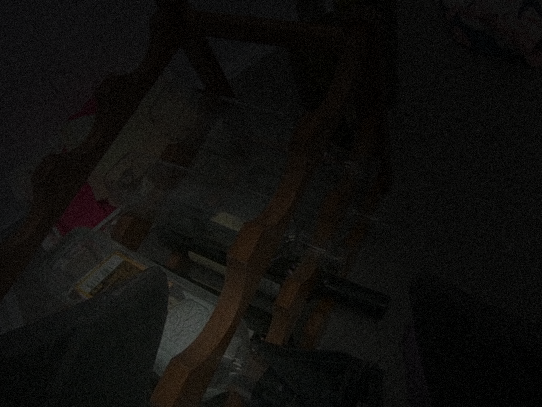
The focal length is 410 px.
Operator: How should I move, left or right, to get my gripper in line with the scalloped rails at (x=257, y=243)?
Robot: left
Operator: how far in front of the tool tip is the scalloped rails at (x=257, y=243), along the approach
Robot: ~8.1 cm
